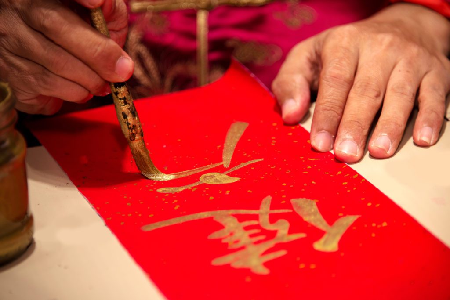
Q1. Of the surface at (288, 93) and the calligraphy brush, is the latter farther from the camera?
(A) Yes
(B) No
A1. B

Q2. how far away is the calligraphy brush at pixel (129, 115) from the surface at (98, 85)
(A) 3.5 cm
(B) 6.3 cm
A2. A

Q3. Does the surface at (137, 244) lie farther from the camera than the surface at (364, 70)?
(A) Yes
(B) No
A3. B

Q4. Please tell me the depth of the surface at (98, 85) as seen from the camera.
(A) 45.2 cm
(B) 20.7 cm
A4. A

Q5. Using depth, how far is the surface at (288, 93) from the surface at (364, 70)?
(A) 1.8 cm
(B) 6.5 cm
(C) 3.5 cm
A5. B

